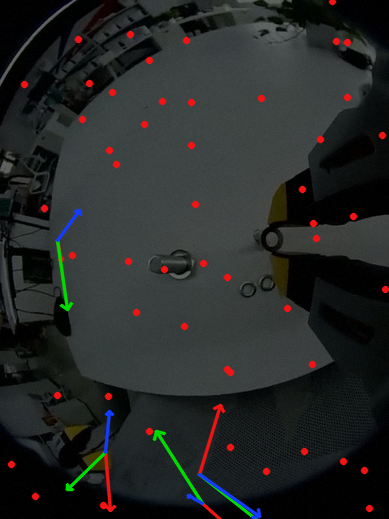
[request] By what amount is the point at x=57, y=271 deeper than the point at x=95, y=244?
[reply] Just about 7.7 cm.
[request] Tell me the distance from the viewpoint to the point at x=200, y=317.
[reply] Somewhere near 20.8 cm.
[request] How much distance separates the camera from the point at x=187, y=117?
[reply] Roughly 25.7 cm.
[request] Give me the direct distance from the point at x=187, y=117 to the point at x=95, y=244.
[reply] Roughly 30.8 cm in a straight line.
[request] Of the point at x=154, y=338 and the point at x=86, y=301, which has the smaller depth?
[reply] The point at x=154, y=338, I think.
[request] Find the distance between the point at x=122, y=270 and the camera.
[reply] It's about 26.9 cm away.
